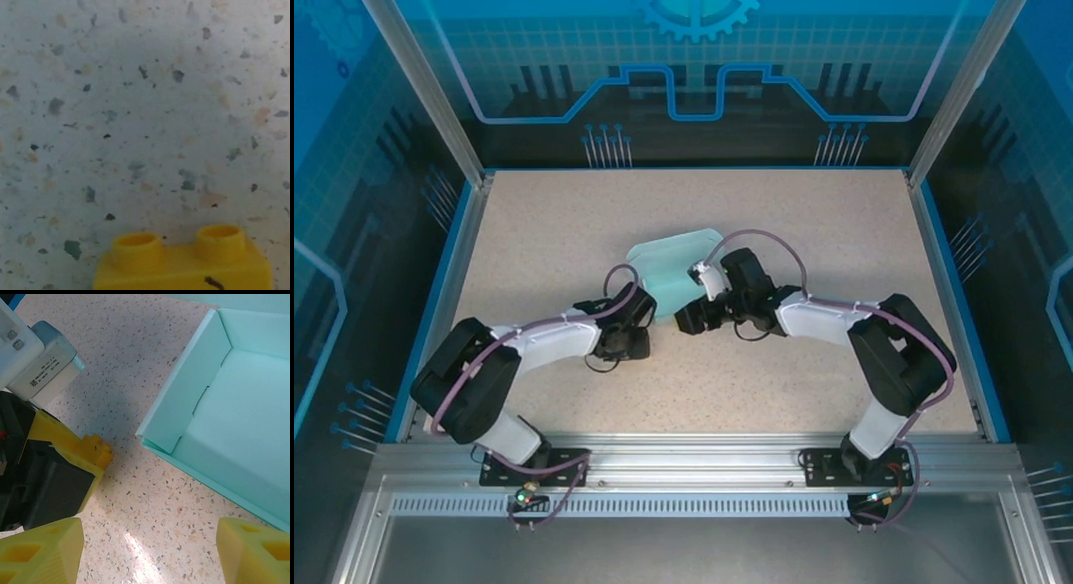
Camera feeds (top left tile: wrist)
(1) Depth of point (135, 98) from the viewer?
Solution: Around 86 millimetres.
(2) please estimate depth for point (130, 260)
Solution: Around 78 millimetres.
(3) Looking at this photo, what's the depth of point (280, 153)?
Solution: Around 87 millimetres.
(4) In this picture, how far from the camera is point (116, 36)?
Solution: Around 85 millimetres.
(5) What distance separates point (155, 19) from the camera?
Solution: Around 84 millimetres.
